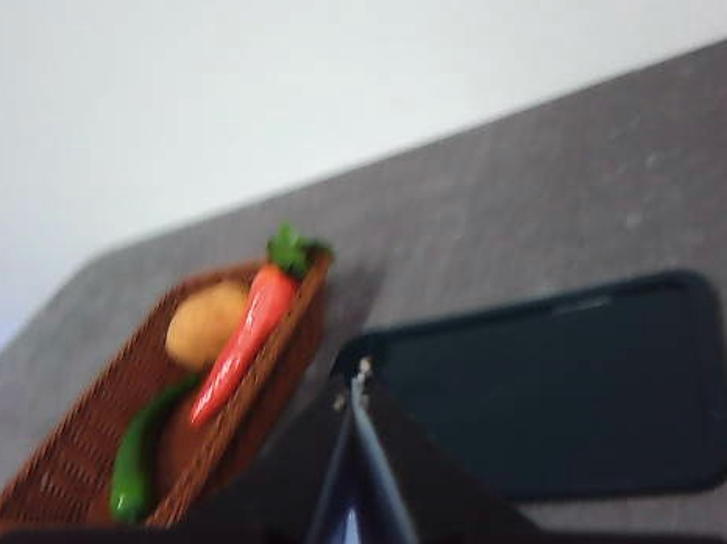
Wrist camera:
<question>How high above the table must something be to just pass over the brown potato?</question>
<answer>About 7.1 centimeters</answer>
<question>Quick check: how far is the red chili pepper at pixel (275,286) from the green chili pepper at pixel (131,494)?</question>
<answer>About 18.4 centimeters</answer>
